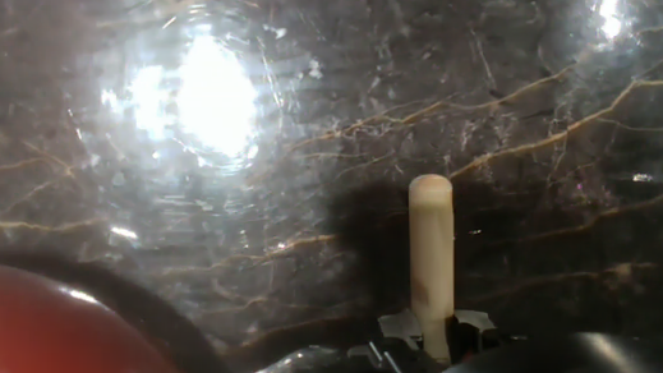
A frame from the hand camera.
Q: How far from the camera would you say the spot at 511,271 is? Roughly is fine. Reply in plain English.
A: In camera coordinates, the spot at 511,271 has a depth of 0.24 m.
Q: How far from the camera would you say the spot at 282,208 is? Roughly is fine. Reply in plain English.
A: In camera coordinates, the spot at 282,208 has a depth of 0.23 m.
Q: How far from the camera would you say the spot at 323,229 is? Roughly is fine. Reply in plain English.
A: In camera coordinates, the spot at 323,229 has a depth of 0.23 m.
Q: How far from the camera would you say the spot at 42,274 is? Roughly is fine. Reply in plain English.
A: In camera coordinates, the spot at 42,274 has a depth of 0.22 m.
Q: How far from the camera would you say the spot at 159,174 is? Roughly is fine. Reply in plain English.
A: In camera coordinates, the spot at 159,174 has a depth of 0.22 m.
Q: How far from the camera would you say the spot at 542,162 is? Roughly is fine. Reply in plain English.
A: In camera coordinates, the spot at 542,162 has a depth of 0.23 m.
